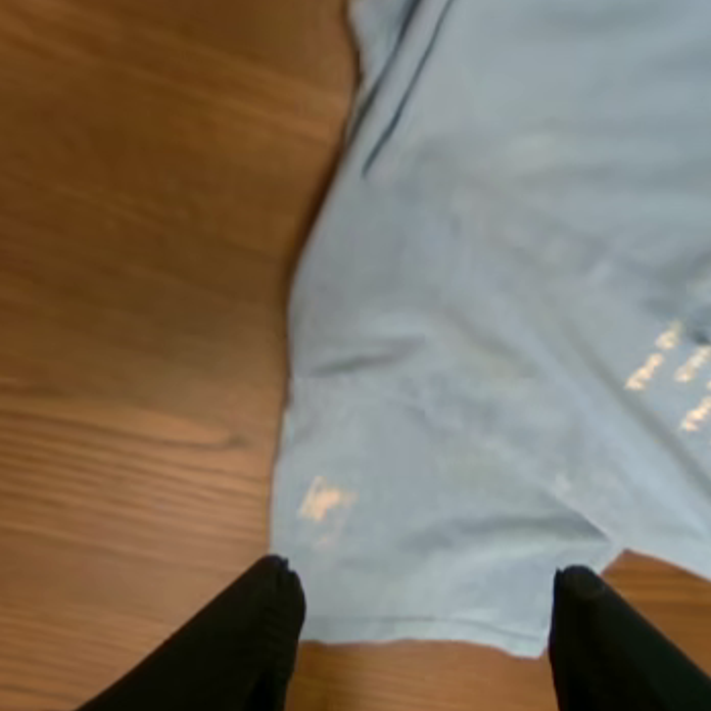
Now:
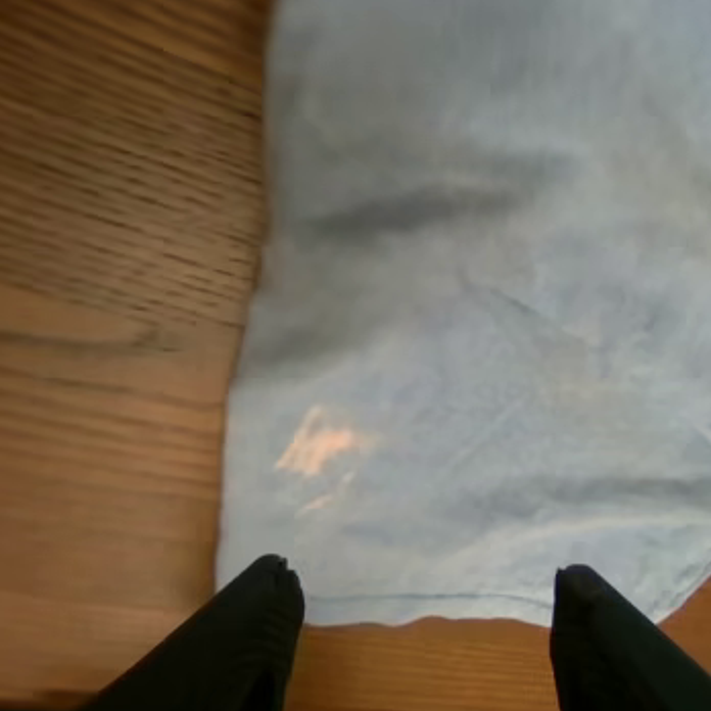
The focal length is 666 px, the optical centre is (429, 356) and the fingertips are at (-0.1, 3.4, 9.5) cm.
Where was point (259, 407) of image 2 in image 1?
[288, 477]
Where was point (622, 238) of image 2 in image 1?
[458, 373]
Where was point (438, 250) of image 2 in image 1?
[367, 382]
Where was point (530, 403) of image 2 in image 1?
[438, 470]
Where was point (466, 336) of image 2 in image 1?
[392, 429]
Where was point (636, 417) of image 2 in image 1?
[502, 477]
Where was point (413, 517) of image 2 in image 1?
[384, 551]
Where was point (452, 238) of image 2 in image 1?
[374, 377]
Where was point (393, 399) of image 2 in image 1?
[359, 470]
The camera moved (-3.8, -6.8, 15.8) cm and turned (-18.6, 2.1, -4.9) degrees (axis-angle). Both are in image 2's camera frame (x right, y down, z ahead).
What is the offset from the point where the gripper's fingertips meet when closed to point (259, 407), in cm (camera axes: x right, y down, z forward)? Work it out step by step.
In image 1: (288, 477)
Lens distortion: small
Without the rotation = (288, 477) rotated by (18.6, -2.1, 4.9) degrees = (262, 245)
Parallax in y = 245 - 407 = -162 px
Pixels from centre = 245 - 356 = -111 px
Depth = (focal length * move down - pixels from centre * move ahead) / parallax = (666 * (-6.8) - (-111) * 15.8) / (-162) = (-4528.8 - (-1753.8)) / (-162) = -2775 / (-162) = 17.1 cm
Right of the camera = (x - centre x) * depth / focal length = (259 - 429) * 17.1 / 666 = -4.4 cm
Down from the camera = (y - centre y) * depth / focal length = (407 - 356) * 17.1 / 666 = 1.3 cm
From the fingertips = (right, down, depth) - fingertips = (-4.4, 1.3, 17.1) - (-0.1, 3.4, 9.5) = (-4.3, -2.1, 7.6) cm
Between the fingers? no
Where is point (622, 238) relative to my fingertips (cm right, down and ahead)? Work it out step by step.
In image 1: (458, 373)
Lens distortion: small
Without the rotation = (458, 373) rotated by (18.6, -2.1, 4.9) degrees = (442, 152)
Parallax in x = 442 - 622 = -180 px
Pixels from centre = 442 - 429 = 13 px
Depth = (focal length * move right - pixels from centre * move ahead) / parallax = (666 * (-3.8) - 13 * 15.8) / (-180) = (-2530.8 - 205.4) / (-180) = -2736.2 / (-180) = 15.2 cm
Right of the camera = (x - centre x) * depth / focal length = (622 - 429) * 15.2 / 666 = 4.4 cm
Down from the camera = (y - centre y) * depth / focal length = (238 - 356) * 15.2 / 666 = -2.7 cm
From the fingertips = (right, down, depth) - fingertips = (4.4, -2.7, 15.2) - (-0.1, 3.4, 9.5) = (4.5, -6.1, 5.7) cm
Between the fingers? no
